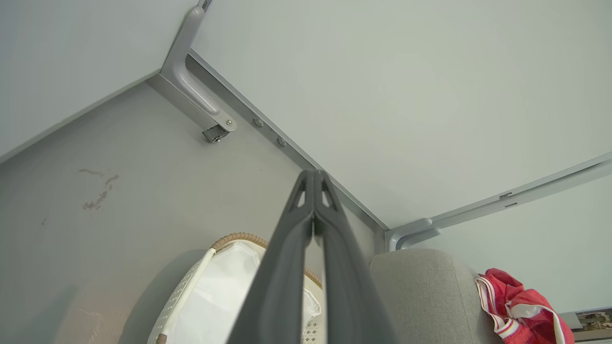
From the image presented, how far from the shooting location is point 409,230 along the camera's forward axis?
2.960ft

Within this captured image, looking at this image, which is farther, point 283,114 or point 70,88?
point 283,114

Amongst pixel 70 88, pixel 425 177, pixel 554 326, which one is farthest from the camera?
pixel 425 177

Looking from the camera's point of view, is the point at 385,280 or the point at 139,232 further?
the point at 385,280

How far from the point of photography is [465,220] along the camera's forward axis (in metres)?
0.831

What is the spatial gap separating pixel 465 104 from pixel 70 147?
85.5cm

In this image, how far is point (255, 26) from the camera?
1.802 feet

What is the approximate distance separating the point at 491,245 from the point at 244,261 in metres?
0.972

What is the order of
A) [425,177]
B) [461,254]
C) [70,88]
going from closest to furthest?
[70,88]
[425,177]
[461,254]

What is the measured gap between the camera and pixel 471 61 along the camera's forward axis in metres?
0.504

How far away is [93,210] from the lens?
1.280 feet

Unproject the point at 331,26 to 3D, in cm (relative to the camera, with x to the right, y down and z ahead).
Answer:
(5.5, -30.9, 52.1)

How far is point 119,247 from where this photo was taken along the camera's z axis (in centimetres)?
39.2

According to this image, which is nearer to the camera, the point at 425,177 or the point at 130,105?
the point at 130,105

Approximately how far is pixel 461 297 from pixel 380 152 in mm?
413

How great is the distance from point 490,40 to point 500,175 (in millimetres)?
415

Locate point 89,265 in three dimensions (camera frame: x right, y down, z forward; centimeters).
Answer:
(-34.9, 16.4, 35.4)

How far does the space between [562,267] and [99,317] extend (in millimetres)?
1499

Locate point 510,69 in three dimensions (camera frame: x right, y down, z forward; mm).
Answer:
(451, -208, 497)

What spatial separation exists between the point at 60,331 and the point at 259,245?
30.4 cm

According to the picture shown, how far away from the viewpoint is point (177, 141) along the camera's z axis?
56.1 centimetres

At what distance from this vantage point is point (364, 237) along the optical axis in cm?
93.0

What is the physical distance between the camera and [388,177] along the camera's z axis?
30.51 inches
